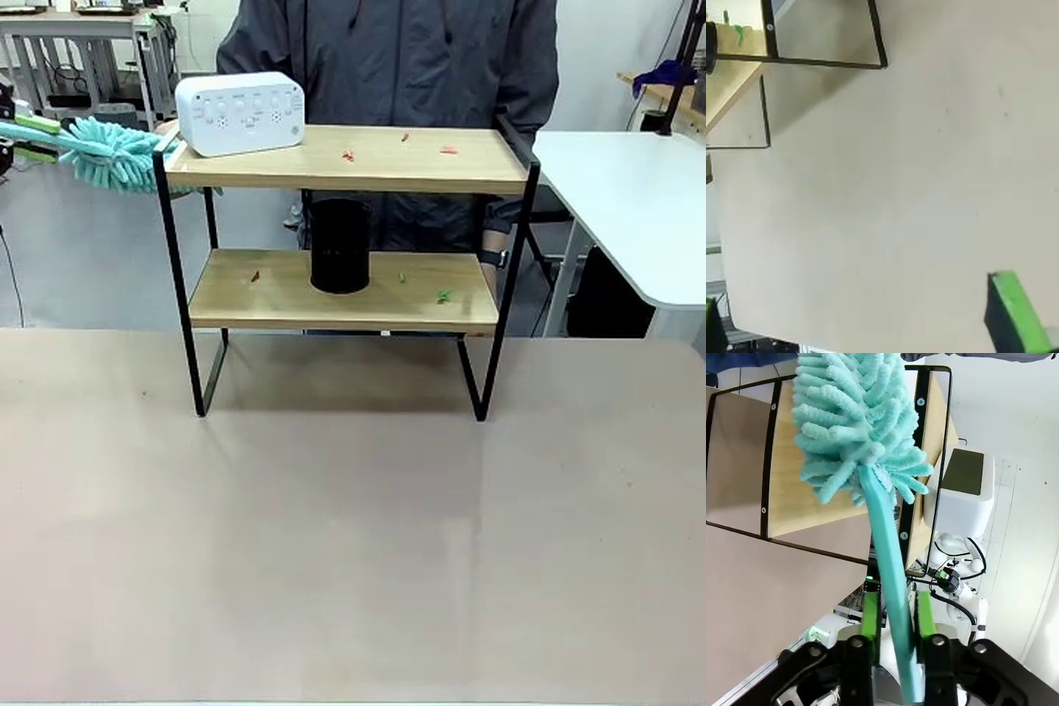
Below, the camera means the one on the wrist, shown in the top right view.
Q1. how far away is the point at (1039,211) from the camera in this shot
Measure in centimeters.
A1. Its depth is about 43.4cm.

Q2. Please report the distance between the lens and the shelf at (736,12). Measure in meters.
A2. Approximately 0.585m.

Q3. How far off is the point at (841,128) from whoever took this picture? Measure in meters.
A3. Roughly 0.702m from the viewpoint.

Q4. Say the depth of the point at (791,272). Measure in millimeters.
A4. Roughly 876mm.

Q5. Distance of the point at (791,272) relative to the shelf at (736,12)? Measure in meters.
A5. I'd say 0.485m.

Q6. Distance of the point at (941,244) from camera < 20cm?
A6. No

